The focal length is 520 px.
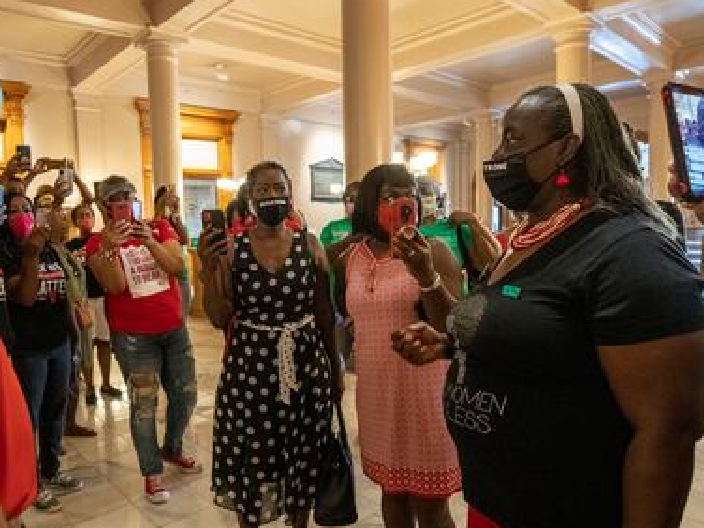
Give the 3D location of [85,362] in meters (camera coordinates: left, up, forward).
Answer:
(2.16, -0.80, 3.94)

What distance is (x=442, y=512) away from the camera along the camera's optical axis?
5.69 ft

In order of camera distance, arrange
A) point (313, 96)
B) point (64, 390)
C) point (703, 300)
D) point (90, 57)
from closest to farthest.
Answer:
point (703, 300)
point (64, 390)
point (90, 57)
point (313, 96)

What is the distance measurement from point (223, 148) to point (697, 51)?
7700mm

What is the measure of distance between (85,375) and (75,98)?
5.46 metres

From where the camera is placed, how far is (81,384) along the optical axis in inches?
182

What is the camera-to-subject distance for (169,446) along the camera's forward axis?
116 inches

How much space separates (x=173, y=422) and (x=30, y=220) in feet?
4.47

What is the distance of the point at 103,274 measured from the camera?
8.31 ft

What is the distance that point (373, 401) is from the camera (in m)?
1.78

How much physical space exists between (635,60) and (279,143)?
6.09 m

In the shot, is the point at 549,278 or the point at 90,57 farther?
the point at 90,57

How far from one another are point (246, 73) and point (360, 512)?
26.6 ft

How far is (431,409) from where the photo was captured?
172cm

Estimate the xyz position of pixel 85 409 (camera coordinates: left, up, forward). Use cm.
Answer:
(218, -118, 396)

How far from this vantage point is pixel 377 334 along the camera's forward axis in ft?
5.74

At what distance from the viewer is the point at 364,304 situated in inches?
69.4

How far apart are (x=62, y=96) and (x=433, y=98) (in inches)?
250

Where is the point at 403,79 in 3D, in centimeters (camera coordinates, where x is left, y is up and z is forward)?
(-77, 294, 847)

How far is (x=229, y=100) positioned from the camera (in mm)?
9596

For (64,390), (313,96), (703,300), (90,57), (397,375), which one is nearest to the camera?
(703,300)

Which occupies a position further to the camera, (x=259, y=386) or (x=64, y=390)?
(x=64, y=390)

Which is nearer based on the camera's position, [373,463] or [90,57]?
[373,463]
